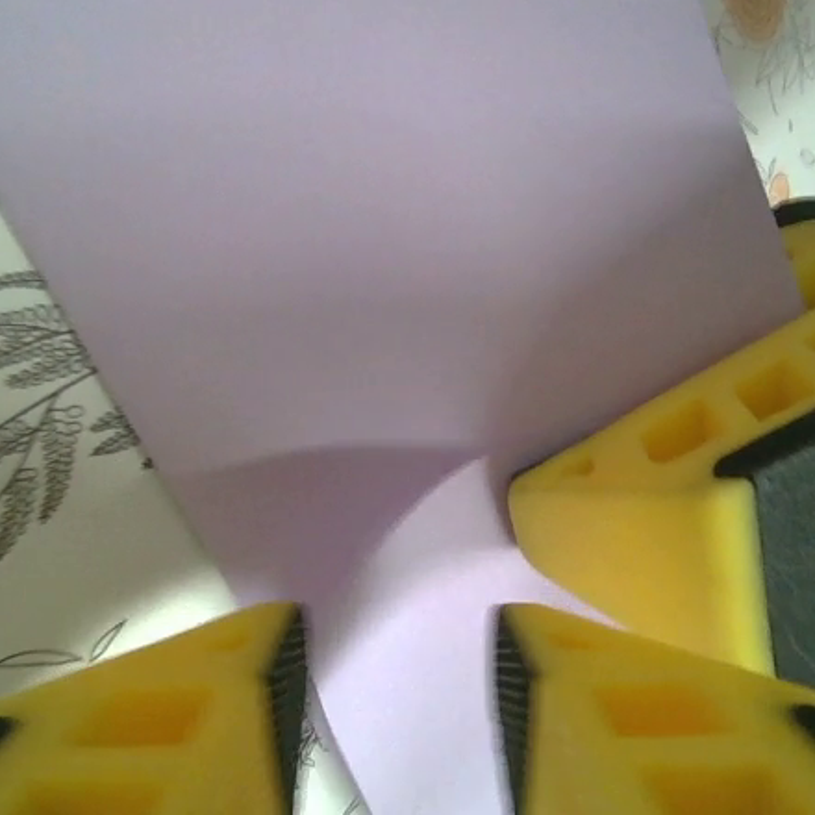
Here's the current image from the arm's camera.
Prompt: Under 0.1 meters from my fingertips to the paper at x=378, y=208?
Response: yes

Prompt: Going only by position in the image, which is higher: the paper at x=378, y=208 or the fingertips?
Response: the paper at x=378, y=208

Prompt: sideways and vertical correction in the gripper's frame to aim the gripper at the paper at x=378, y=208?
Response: left: 0.003 meters, up: 0.045 meters

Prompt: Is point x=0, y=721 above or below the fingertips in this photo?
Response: below

